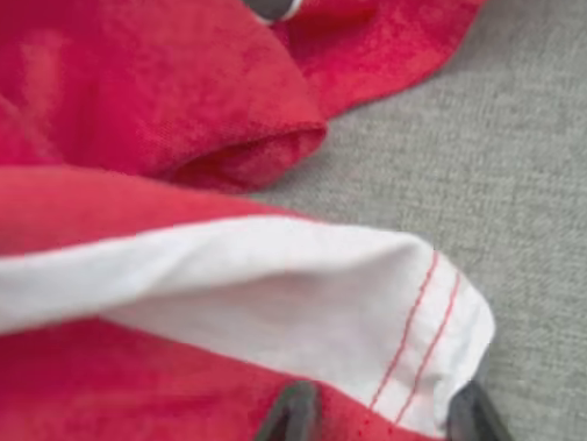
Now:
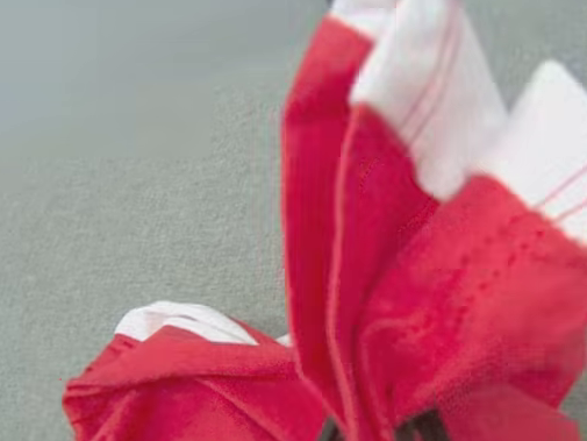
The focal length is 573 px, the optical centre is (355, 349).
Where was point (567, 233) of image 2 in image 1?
moved
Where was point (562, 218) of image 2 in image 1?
moved
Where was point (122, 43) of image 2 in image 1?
out of view
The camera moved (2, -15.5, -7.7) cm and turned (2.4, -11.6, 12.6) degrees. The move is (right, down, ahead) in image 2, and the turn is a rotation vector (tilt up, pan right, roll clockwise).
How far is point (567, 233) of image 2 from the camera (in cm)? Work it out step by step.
Match in image 1: it moved, so can't triangulate
Depth: about 7.3 cm
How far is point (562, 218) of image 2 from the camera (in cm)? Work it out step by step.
Match in image 1: it moved, so can't triangulate
Depth: about 7.4 cm
